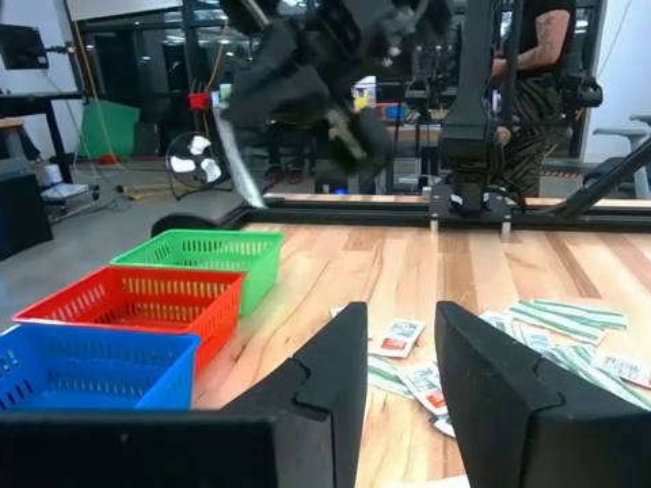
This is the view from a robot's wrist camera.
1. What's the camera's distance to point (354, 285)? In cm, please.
Around 50.8 cm.
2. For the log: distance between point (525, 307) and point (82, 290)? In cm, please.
Best guess: 42.8 cm.
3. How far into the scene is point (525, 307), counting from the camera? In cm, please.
Maybe 43.1 cm.
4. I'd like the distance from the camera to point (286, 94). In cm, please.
It's about 34.5 cm away.
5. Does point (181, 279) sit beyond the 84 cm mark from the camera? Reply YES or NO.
NO
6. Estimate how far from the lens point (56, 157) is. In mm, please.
I'd say 4026 mm.
